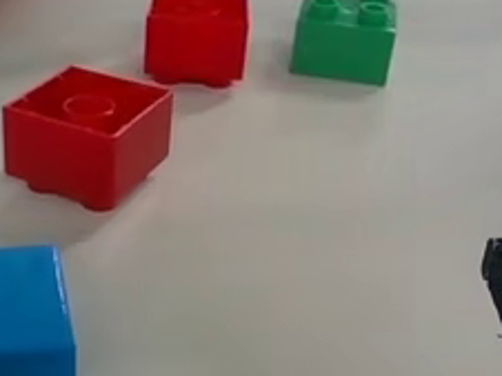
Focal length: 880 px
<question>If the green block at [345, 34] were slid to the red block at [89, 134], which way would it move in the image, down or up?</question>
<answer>down</answer>
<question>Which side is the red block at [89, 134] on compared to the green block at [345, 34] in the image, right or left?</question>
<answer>left</answer>
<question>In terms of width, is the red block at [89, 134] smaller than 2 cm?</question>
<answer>no</answer>
